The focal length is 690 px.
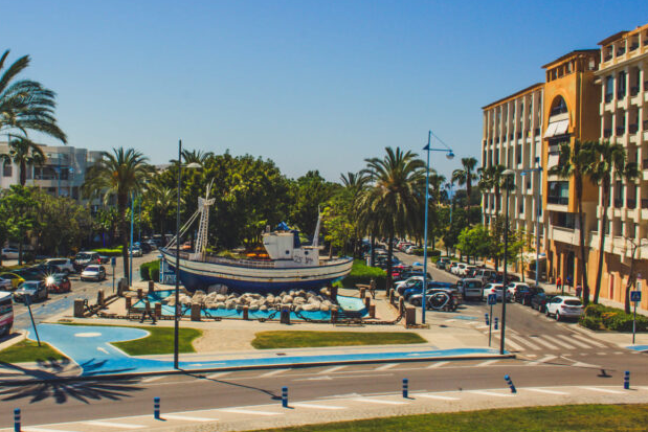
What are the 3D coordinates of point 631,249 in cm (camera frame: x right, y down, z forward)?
(2391, 255, 5727)

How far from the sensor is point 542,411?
24.5 metres

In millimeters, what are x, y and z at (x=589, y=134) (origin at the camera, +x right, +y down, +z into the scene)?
(24045, -7524, 65755)

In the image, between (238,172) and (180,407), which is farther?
(238,172)

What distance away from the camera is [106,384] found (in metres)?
26.6

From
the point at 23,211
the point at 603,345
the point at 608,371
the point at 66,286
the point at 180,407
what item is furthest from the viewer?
the point at 23,211

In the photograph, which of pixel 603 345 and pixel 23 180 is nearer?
pixel 603 345

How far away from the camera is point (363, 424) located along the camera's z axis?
73.4 ft

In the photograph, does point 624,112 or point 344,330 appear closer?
point 344,330

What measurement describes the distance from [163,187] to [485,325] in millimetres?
42162

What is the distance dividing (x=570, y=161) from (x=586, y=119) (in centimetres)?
952

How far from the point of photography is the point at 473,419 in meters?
23.2

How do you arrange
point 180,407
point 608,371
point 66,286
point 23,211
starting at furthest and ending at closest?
point 23,211
point 66,286
point 608,371
point 180,407

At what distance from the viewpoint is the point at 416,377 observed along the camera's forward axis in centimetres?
2986

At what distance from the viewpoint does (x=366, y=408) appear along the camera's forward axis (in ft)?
80.3

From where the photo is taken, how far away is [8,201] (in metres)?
66.9

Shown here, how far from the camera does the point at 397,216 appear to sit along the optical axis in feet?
175

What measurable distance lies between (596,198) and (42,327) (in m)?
48.6

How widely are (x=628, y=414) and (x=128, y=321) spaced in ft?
89.8

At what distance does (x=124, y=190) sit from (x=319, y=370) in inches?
1411

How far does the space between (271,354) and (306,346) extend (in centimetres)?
258

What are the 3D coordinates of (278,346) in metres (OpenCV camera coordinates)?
(-2.33, 6.58, 35.16)

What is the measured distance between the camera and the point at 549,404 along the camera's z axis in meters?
25.9
